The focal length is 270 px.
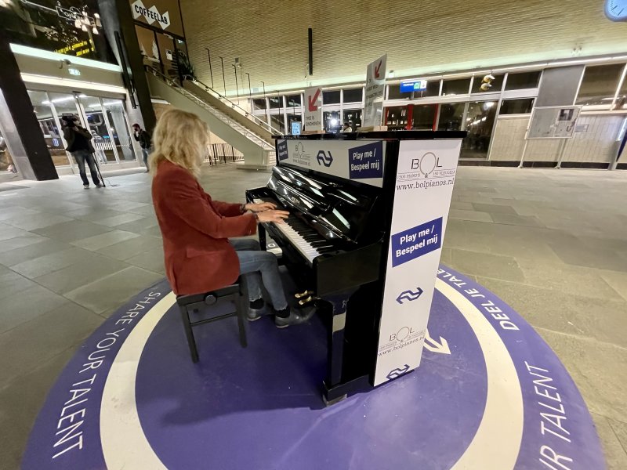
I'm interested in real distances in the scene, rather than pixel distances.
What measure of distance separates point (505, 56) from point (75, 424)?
12.4 metres

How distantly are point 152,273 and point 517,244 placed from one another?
4098mm

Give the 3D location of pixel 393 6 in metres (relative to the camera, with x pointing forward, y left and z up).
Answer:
(6.98, -2.05, 5.84)

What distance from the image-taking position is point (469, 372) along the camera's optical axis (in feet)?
5.04

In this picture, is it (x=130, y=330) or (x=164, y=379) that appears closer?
(x=164, y=379)

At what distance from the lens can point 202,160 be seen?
1463 millimetres

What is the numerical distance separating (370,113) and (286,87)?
12058mm

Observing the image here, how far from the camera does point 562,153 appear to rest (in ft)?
30.3

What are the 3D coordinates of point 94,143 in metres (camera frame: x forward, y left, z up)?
(10.27, 8.24, 3.43)

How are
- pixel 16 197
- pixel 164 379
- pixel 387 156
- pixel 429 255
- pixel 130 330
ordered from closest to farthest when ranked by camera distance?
pixel 387 156
pixel 429 255
pixel 164 379
pixel 130 330
pixel 16 197

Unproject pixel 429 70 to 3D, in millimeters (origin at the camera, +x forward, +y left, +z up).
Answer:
(10320, -4368, 6204)

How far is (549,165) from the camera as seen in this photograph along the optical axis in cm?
962

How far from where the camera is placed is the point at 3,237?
12.3 feet

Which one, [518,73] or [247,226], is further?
[518,73]

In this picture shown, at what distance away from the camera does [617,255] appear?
9.67 feet

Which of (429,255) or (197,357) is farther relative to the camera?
(197,357)

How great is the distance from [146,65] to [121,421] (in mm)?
13361

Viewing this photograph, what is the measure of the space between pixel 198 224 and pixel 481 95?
12.0m

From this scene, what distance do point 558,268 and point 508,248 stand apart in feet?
1.71

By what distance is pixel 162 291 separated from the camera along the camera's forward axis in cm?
237

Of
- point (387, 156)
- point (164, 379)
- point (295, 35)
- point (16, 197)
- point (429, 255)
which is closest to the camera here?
point (387, 156)

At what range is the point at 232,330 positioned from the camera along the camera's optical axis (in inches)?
76.0

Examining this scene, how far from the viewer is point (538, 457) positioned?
1129 millimetres
